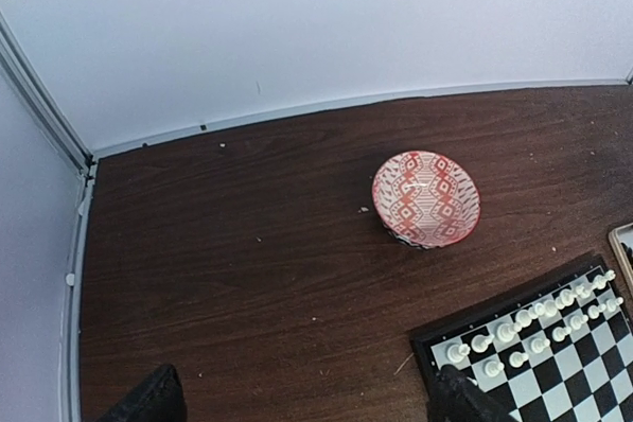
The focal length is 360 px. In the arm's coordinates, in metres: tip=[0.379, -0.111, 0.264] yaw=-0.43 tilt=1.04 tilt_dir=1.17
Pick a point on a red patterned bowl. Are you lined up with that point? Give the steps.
Red patterned bowl: pixel (426, 199)
Spot straight below the gripper: (321, 411)
Error right in the image ≈ 0.129 m
Error up in the image ≈ 0.225 m
Image right, in the arm's axes = (cos(yaw), sin(yaw)) = (cos(-0.43), sin(-0.43)) = (0.909, -0.417)
Image up, in the arm's axes = (-sin(yaw), cos(yaw)) = (0.417, 0.909)
Move = error right × image right + error up × image up = 0.129 × (0.909, -0.417) + 0.225 × (0.417, 0.909) = (0.211, 0.151) m
Target = tip + move = (0.379, -0.111) + (0.211, 0.151) = (0.590, 0.040) m
Distance to move = √(0.211² + 0.151²) = 0.259 m
Lined up (within 0.02 m)? 0.259 ≥ 0.02, so no
